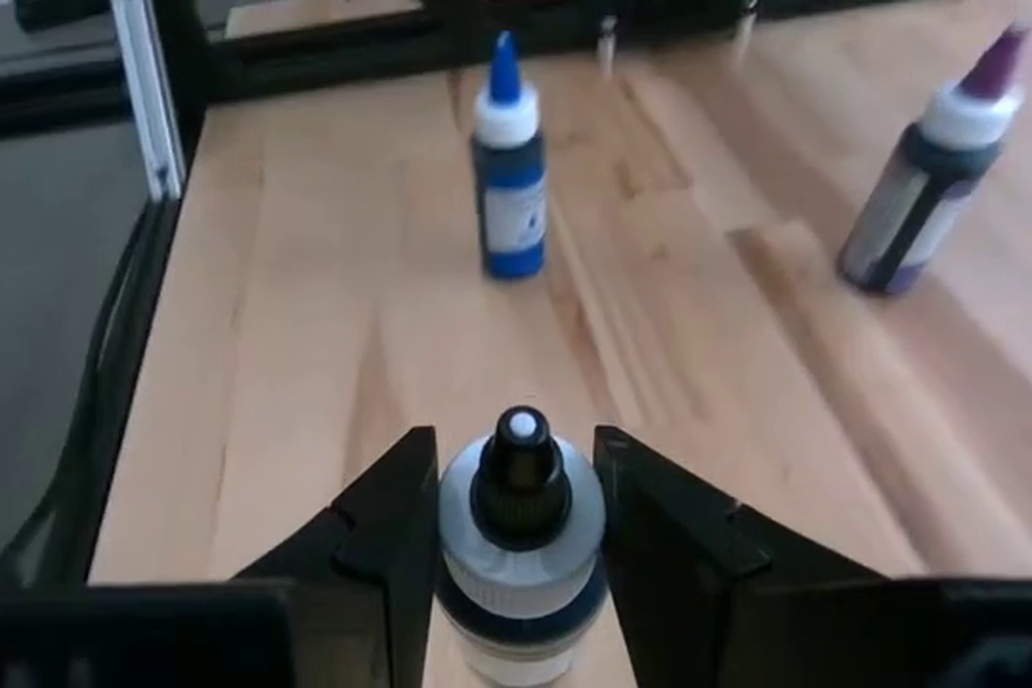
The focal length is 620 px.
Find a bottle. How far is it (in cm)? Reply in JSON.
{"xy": [950, 146], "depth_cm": 24.0}
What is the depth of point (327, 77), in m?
0.473
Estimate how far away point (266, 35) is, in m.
0.505
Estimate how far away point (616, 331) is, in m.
0.302
